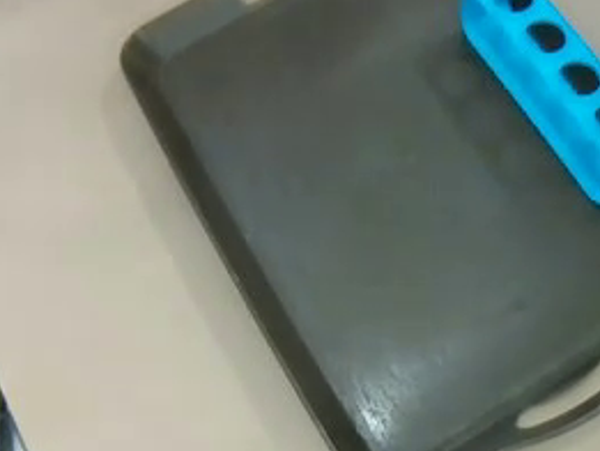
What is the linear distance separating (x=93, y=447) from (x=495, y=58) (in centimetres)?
37.9

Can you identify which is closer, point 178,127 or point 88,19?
point 178,127

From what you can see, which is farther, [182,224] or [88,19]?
[88,19]

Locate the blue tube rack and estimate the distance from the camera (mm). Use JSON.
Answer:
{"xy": [564, 83], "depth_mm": 519}

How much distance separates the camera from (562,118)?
509 mm

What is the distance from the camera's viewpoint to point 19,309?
1.886 feet

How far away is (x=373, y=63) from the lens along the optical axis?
0.594 metres

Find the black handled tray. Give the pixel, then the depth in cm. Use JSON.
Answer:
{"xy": [355, 263], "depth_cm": 53.9}

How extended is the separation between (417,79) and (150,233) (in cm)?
21.6

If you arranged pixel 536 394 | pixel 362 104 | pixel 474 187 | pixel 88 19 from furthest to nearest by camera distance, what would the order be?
pixel 88 19 → pixel 362 104 → pixel 474 187 → pixel 536 394

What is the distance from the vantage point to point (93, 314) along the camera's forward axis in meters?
0.563

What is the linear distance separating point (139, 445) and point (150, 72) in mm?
270

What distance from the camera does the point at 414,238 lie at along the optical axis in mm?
538

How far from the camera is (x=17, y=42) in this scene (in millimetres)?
666

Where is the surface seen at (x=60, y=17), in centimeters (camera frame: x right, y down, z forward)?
(-20.4, -17.1, 66.8)

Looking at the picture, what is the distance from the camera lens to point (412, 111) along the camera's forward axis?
574 mm

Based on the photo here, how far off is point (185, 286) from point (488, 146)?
22.6cm

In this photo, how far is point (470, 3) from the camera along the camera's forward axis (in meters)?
0.555

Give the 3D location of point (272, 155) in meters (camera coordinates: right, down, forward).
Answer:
(-0.020, -0.048, 0.579)
